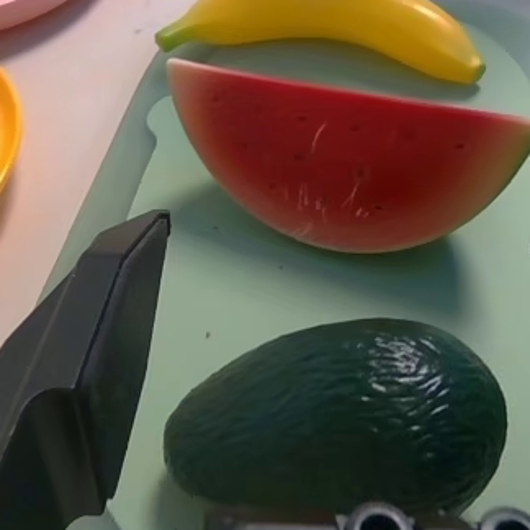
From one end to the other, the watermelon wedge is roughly 11.3 centimetres.
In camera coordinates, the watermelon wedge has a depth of 21.9 centimetres.
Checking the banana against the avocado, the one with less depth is the avocado.
